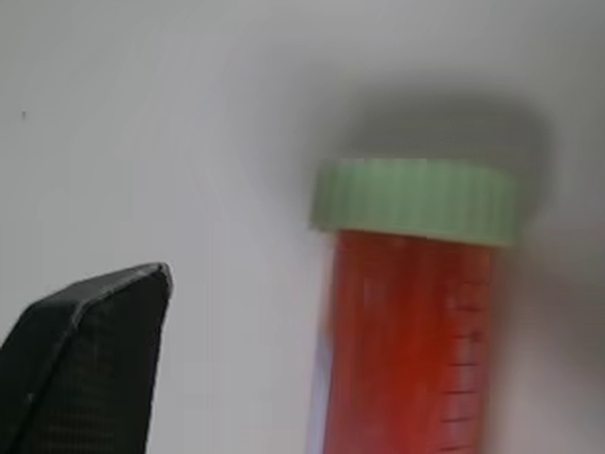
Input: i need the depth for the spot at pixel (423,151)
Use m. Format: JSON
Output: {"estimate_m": 0.141}
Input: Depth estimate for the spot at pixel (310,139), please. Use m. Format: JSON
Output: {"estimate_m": 0.148}
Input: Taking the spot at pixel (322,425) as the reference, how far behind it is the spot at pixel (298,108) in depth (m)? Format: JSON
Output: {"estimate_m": 0.025}
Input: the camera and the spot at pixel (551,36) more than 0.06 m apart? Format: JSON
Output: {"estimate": true}
